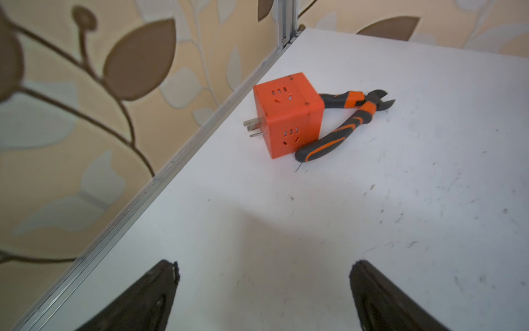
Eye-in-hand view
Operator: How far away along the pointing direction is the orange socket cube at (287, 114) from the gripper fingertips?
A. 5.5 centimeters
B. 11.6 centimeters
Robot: B
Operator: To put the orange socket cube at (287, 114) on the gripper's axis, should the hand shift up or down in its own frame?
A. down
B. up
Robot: B
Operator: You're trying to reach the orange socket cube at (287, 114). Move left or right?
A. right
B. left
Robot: A
